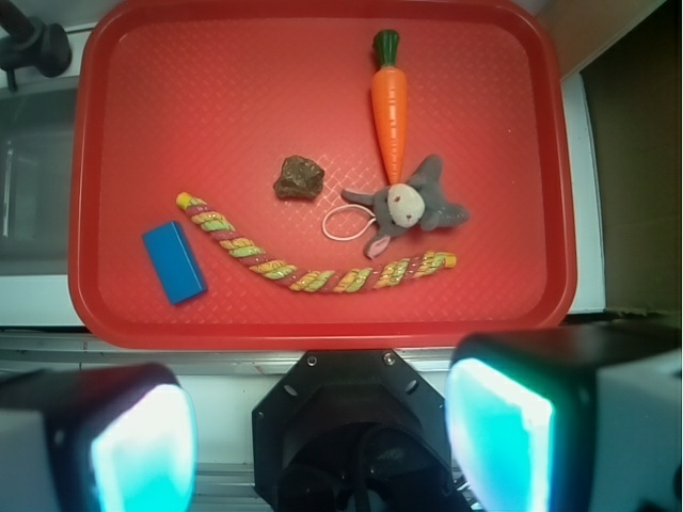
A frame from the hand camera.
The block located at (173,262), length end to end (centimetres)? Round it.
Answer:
6 centimetres
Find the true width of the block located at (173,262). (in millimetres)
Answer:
30 millimetres
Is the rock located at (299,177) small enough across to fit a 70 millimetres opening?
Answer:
yes
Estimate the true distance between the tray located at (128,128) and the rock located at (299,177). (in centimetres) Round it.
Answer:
16 centimetres
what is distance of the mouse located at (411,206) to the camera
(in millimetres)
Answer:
245 millimetres
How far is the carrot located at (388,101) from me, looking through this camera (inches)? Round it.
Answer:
11 inches
